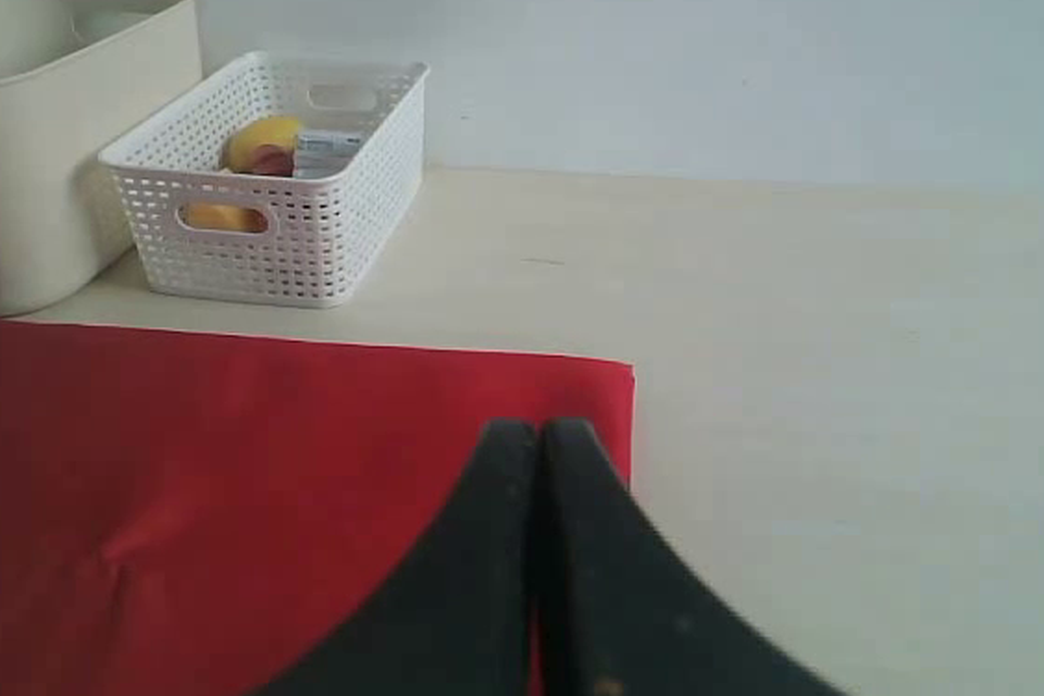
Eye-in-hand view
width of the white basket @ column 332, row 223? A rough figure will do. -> 8 inches.
